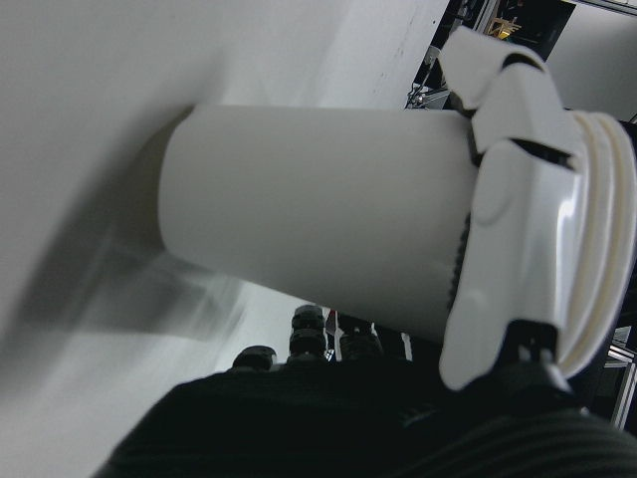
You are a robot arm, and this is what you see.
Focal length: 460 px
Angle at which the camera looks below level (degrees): 14°
